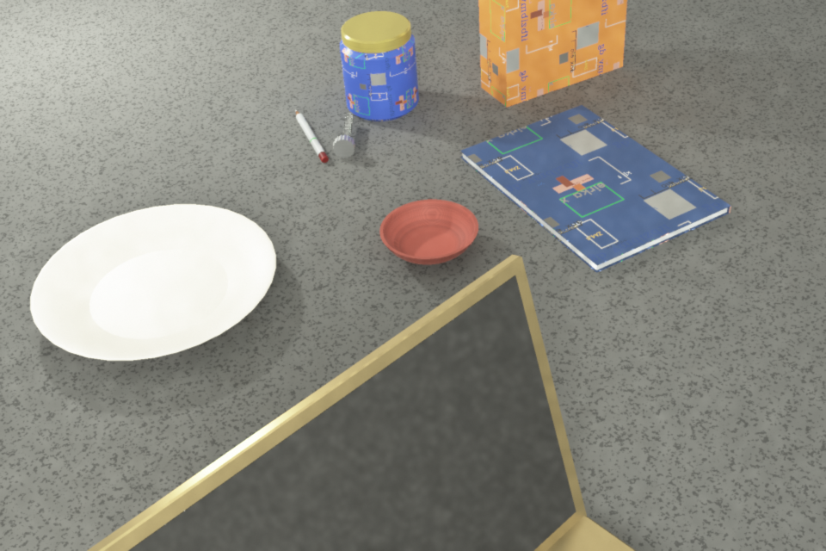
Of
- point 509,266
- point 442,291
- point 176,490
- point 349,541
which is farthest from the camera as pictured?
point 442,291

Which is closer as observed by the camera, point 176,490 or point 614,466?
point 176,490

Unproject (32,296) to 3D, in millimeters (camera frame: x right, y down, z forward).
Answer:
(-346, 19, 954)

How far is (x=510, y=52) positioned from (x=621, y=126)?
14.7 centimetres

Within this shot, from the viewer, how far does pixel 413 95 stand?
1192 mm

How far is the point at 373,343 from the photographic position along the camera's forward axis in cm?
91.1

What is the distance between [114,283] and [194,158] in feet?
0.726

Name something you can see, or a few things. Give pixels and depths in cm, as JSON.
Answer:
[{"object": "bowl", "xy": [428, 231], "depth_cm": 102.3}, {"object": "plate", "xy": [152, 282], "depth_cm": 98.9}]

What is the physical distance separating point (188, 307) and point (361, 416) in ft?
1.354

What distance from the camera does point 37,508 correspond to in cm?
79.4

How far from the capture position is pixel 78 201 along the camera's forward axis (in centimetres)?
111.2

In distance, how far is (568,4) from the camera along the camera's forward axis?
1.163m

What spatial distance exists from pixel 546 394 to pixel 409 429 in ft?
0.387

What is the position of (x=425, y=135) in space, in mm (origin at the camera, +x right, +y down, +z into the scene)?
(14, -156, 1167)

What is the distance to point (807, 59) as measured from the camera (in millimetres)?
1240

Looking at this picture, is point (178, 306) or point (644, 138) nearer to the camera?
point (178, 306)

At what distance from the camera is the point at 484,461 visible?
0.662 metres

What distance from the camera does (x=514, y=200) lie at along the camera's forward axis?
3.465 feet
